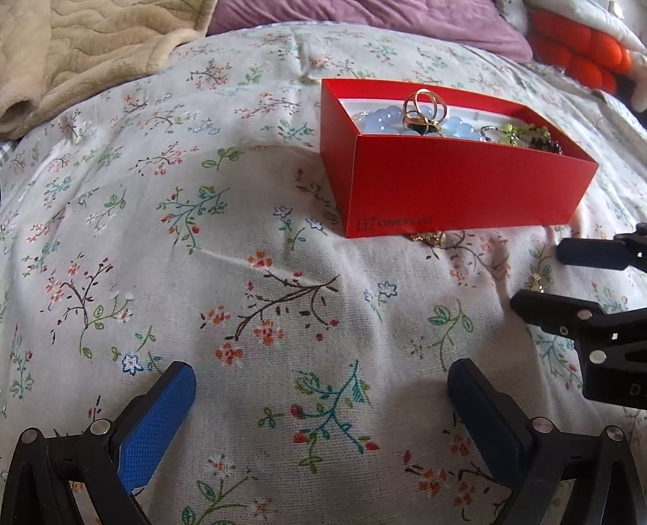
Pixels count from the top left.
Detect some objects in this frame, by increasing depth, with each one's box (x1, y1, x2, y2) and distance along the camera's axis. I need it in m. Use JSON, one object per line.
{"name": "red box", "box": [321, 79, 598, 238], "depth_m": 0.128}
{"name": "gold jewelry piece", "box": [410, 231, 444, 248], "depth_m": 0.154}
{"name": "gold ring", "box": [402, 88, 447, 134], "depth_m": 0.162}

